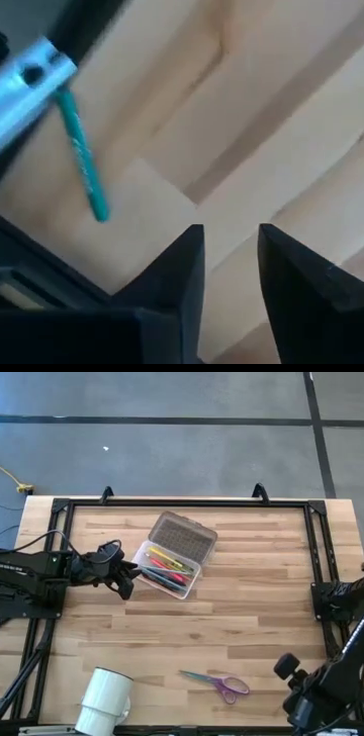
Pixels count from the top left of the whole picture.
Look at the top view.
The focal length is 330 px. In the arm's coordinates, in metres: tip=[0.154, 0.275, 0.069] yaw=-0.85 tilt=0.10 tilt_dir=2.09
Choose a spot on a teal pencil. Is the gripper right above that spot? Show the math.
Teal pencil: pixel (83, 162)
Where the gripper would land: (231, 158)
Error right in the image: about -0.090 m
Error up in the image: about -0.004 m
Image right, in the arm's axes = (cos(yaw), sin(yaw)) = (cos(-0.85), sin(-0.85)) = (0.660, -0.751)
Image up, in the arm's axes = (-sin(yaw), cos(yaw)) = (0.751, 0.660)
Move = error right * image right + error up * image up = -0.090 * (0.660, -0.751) + (-0.004) * (0.751, 0.660) = (-0.062, 0.065) m
Target = tip + move = (0.154, 0.275) + (-0.062, 0.065) = (0.092, 0.340) m
Length of the move = sqrt((-0.062)^2 + 0.065^2) = 0.090 m
Lined up (within 0.02 m)? 0.090 >= 0.02, so no
